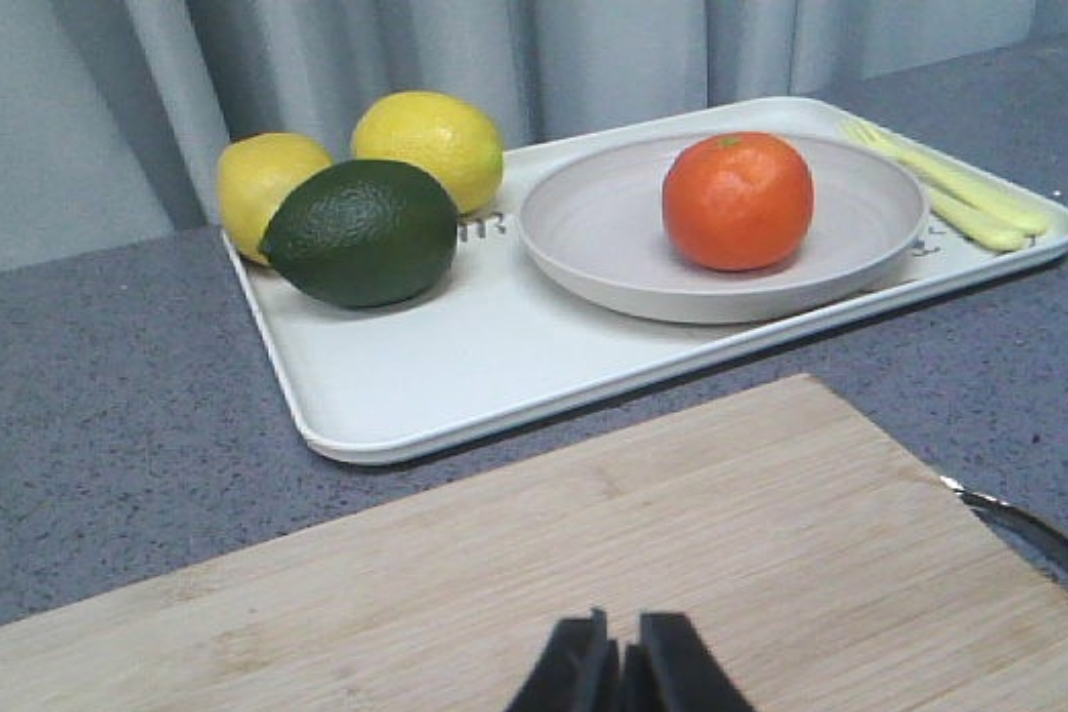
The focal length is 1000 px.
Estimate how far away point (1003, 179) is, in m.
0.569
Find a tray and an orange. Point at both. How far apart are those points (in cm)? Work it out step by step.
Tray: pixel (499, 349), depth ~ 43.6 cm
Orange: pixel (738, 189), depth ~ 43.9 cm
Difference across the image ~ 12.6 cm
Depth difference = 43.9 - 43.6 = 0.3 cm
Straight-line distance = sqrt(difference across the image**2 + depth difference**2) = sqrt(12.6**2 + 0.3**2) = 12.6 cm
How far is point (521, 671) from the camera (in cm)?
27.4
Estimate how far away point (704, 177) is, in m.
0.446
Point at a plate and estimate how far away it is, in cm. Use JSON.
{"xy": [589, 220], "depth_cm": 54.4}
